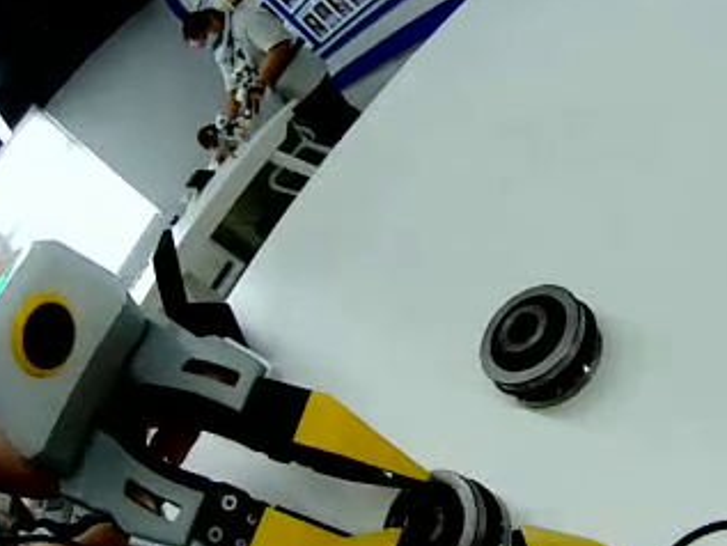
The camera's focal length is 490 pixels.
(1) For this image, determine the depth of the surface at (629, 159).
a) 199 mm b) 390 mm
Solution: a)
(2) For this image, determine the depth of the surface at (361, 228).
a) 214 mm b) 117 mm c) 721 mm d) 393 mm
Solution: d)
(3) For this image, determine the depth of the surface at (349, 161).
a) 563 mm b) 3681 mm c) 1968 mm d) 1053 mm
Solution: a)
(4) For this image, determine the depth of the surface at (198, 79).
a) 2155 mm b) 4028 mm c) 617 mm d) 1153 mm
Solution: b)
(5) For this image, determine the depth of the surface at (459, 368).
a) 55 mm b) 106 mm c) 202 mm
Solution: c)
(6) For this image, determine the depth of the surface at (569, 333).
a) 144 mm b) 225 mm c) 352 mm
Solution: a)
